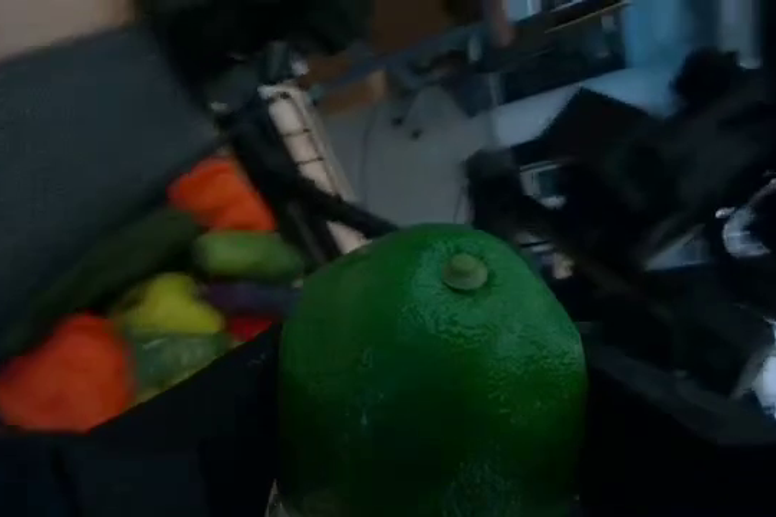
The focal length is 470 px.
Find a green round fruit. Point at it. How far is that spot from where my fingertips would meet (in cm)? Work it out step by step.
Where the fingertips would meet: pixel (418, 344), depth ≈ 11.0 cm
Green round fruit: pixel (434, 365), depth ≈ 7.2 cm
Forward = object depth − fingertip depth = 7.2 − 11.0 = -3.8 cm
Right of the fingertips ≈ -0.1 cm
Down from the fingertips ≈ -0.3 cm
Distance = √(forward² + right² + down²) = √((-3.8)² + (-0.1)² + (-0.3)²) = 3.8 cm
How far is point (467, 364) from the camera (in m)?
0.071
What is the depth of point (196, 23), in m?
0.403
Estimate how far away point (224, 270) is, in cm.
31.8
